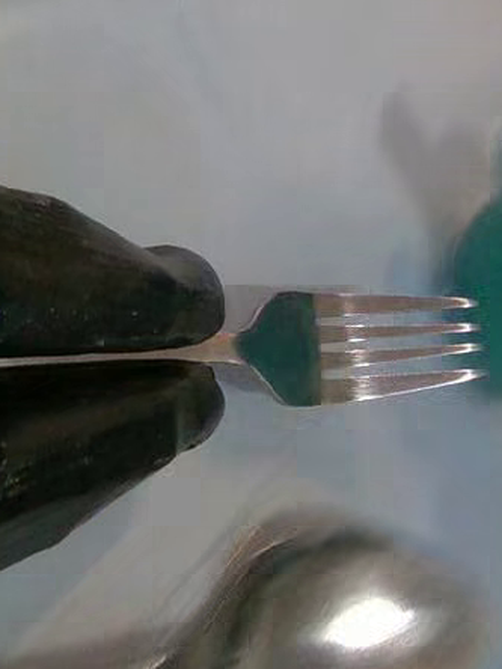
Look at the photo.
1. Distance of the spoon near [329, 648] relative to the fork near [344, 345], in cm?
6.0
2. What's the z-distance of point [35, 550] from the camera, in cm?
6.8
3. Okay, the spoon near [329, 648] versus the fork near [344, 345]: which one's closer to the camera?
spoon
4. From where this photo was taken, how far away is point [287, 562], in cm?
12.6
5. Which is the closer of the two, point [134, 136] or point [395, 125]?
point [134, 136]
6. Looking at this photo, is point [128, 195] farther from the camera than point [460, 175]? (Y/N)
N
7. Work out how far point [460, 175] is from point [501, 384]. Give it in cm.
8.0
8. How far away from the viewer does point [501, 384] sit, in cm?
17.4
